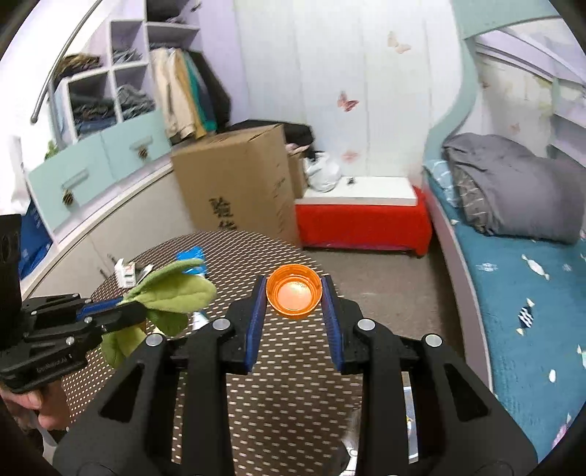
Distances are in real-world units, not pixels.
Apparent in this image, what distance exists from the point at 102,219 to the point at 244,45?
1313 millimetres

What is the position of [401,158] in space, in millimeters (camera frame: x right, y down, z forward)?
(694, -438, 1295)

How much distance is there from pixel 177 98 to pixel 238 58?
1.810 feet

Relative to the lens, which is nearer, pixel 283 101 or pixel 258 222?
pixel 258 222

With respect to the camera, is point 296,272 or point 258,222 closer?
point 296,272

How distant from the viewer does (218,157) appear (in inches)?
32.19

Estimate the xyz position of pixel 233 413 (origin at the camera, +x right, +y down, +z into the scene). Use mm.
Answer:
(-68, 210, 180)

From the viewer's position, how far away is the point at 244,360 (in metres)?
0.065

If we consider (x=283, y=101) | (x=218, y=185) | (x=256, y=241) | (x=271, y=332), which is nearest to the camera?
(x=271, y=332)

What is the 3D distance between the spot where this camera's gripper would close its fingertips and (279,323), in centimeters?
18.6

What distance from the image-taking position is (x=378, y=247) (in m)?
1.290

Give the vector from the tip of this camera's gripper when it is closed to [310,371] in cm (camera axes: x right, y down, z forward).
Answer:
(1.8, 13.0, 9.2)

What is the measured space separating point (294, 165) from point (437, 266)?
3.453ft

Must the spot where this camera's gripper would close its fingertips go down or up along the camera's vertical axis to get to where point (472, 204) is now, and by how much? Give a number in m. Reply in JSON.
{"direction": "up", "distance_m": 0.126}

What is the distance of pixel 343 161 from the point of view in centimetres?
142.7

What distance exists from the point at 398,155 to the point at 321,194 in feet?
1.910

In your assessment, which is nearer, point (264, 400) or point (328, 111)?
point (264, 400)

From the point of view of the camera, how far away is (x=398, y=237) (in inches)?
47.50

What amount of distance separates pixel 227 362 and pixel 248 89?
1568 mm

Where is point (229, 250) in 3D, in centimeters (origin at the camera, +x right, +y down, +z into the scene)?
(-13.1, 4.9, 44.0)

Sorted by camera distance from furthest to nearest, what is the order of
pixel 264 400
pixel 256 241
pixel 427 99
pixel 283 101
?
pixel 283 101
pixel 427 99
pixel 256 241
pixel 264 400

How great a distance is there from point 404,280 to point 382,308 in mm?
235

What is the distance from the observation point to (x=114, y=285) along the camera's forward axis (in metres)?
0.382

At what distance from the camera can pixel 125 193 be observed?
74.6 cm

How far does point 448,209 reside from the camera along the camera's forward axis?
919mm

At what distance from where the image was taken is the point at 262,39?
1.057m

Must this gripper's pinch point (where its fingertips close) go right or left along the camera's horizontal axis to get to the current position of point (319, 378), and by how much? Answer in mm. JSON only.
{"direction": "right", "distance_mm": 28}
